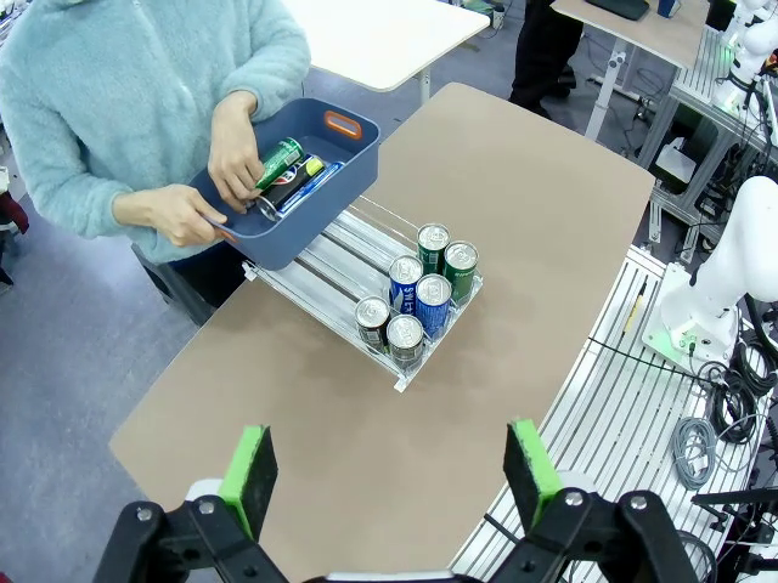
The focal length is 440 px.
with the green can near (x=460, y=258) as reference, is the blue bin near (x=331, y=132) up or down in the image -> up
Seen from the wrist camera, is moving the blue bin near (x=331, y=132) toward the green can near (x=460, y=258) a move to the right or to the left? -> right
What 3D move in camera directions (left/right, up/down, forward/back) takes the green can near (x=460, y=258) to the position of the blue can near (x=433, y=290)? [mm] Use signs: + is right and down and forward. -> (-43, 50, -24)
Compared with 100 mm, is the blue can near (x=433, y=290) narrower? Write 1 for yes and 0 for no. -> 1
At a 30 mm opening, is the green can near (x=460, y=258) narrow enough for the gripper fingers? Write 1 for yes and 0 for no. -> 0
